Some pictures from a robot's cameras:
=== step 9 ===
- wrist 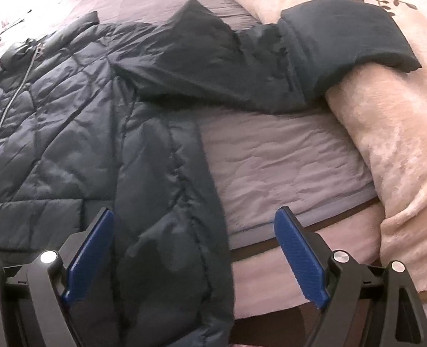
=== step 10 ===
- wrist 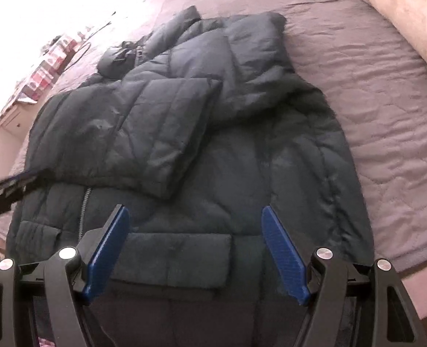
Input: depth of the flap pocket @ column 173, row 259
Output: 15.4 centimeters
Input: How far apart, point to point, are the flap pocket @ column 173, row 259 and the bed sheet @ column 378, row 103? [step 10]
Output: 24.1 centimeters
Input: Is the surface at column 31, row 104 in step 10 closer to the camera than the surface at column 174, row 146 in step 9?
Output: No
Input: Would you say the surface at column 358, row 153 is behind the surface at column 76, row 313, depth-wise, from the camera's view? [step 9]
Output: Yes
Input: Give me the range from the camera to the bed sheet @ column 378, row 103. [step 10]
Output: 17.9 centimeters
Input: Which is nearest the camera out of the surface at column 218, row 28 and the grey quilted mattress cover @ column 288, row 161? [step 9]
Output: The grey quilted mattress cover @ column 288, row 161
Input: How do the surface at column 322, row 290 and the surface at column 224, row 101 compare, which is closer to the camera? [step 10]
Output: The surface at column 322, row 290
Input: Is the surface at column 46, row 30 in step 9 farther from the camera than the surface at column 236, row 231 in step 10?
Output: Yes
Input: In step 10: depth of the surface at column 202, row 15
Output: 42.8 centimeters
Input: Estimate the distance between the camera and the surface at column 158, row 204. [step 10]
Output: 18.5 centimeters
